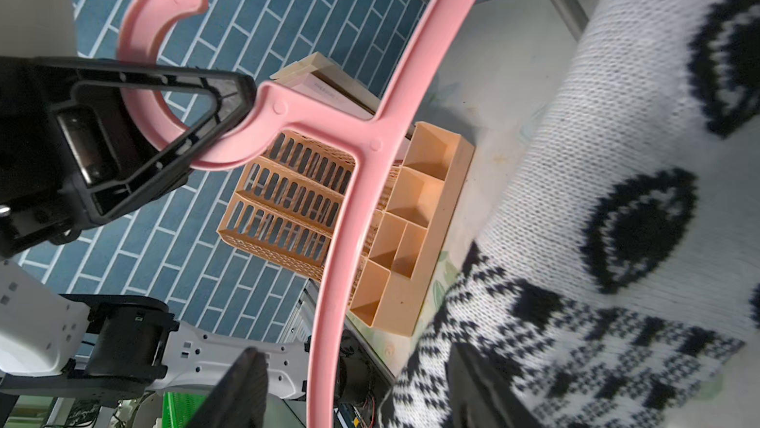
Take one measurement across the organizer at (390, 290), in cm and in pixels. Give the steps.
Physical size ≈ 33.0 cm
Opposite edges: (377, 328), (446, 130)
Size in pixels = √((446 - 377)² + (328 - 130)²) = 210 px
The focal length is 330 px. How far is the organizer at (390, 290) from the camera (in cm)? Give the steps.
Distance from the camera = focal length · physical size / size in pixels = 330 · 33.0 / 210 = 51.9 cm
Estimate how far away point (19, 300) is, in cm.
30.0
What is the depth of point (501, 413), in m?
0.065
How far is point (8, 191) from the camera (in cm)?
12.2
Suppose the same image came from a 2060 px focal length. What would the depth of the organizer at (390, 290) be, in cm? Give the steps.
Distance from the camera = focal length · physical size / size in pixels = 2060 · 33.0 / 210 = 323.7 cm
